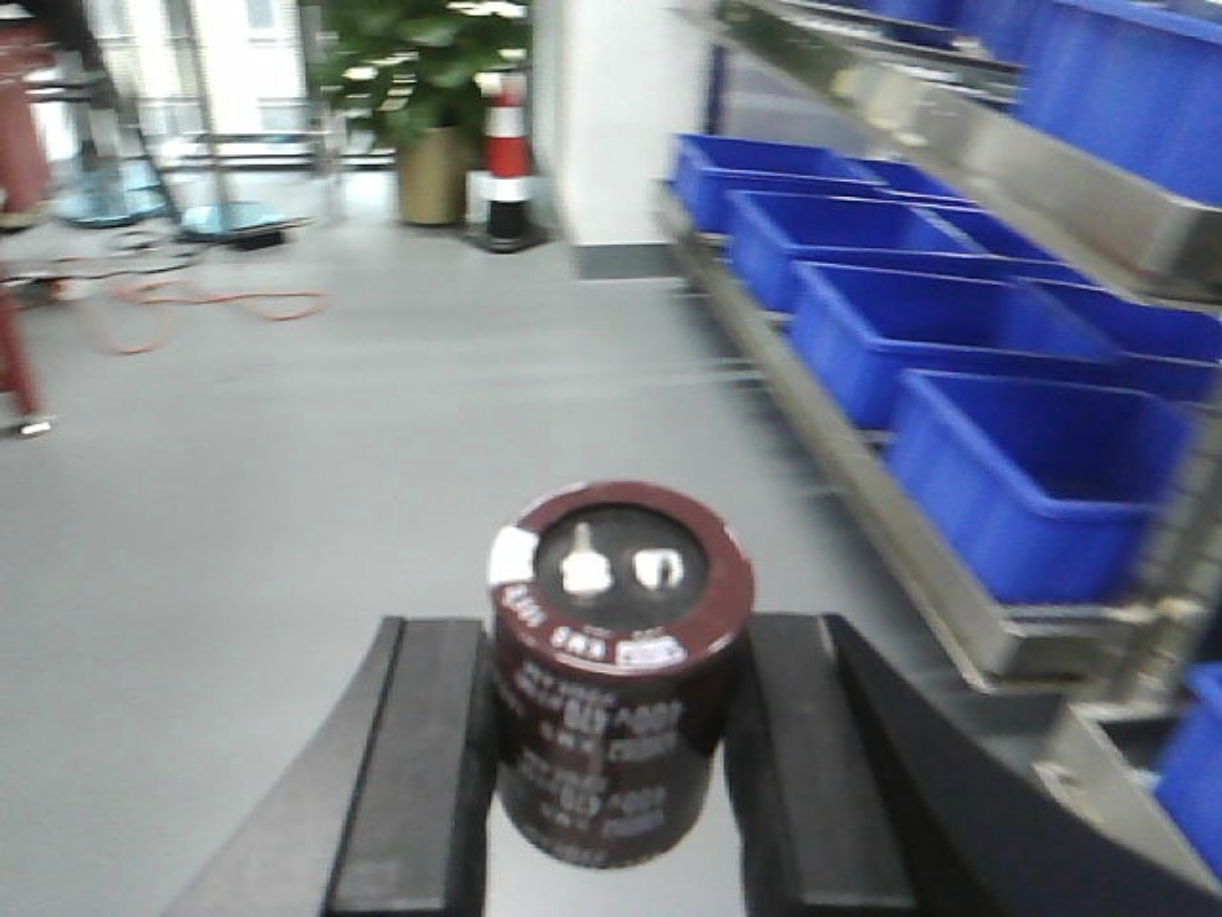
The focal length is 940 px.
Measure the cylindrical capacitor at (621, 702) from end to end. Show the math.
Actual span: about 5.8 cm
Edges: (621, 482), (621, 868)
Span in the image = 868 - 482 = 386 px
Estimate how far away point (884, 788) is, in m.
0.096
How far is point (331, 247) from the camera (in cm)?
295.6
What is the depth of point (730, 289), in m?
2.050
